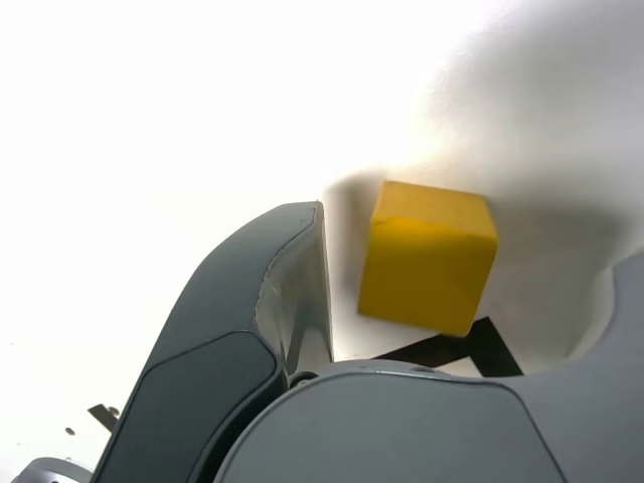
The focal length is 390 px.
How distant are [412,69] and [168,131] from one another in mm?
106

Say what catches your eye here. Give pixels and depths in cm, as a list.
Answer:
- yellow cube (428, 258): 12.5 cm

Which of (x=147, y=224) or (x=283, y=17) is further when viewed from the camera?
(x=147, y=224)

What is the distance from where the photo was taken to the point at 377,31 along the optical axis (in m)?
0.137

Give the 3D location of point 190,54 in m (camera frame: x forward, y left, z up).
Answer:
(0.155, 0.051, 0.075)

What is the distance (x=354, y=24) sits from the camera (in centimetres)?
13.8

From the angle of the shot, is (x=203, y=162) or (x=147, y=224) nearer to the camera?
(x=203, y=162)

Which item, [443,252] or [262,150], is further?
[262,150]

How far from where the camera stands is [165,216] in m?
0.195

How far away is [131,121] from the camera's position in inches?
6.91

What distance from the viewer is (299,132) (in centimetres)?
16.0

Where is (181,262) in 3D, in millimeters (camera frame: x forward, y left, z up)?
(206, 72, -11)

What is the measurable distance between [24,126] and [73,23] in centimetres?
6.2

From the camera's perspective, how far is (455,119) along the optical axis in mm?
144

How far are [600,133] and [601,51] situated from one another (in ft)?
0.087

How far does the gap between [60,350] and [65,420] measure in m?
0.080

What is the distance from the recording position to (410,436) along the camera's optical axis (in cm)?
5.2

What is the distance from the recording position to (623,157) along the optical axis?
0.137 meters
